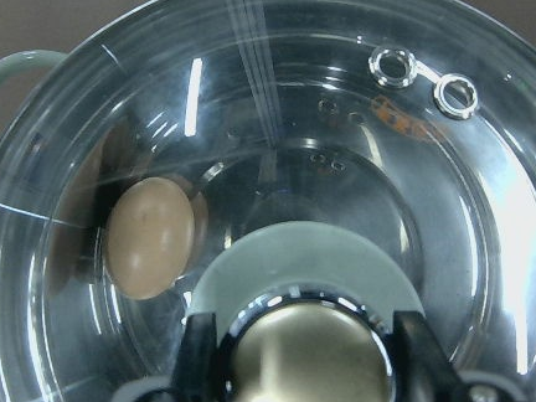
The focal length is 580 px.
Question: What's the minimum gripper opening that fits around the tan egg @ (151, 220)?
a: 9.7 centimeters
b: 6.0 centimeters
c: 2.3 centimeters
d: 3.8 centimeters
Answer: d

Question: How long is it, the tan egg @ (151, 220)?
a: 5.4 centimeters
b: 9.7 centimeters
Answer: a

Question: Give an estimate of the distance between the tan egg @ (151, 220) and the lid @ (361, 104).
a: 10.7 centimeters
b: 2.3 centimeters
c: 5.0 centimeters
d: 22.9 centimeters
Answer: a

